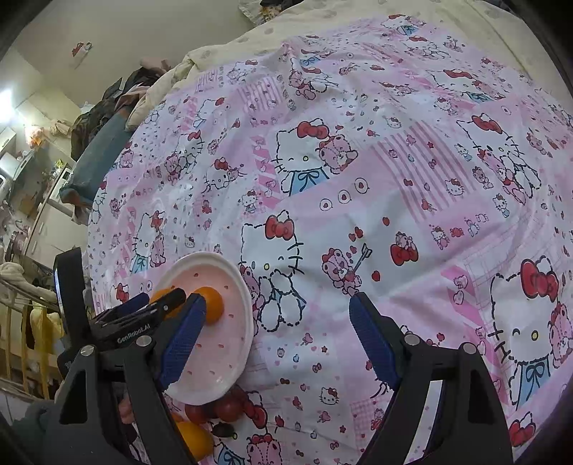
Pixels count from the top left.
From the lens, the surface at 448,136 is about 0.177 m away.
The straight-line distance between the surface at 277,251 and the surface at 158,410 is 0.206 m.
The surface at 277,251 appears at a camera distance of 0.240 m.
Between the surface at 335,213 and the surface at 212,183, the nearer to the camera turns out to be the surface at 335,213.
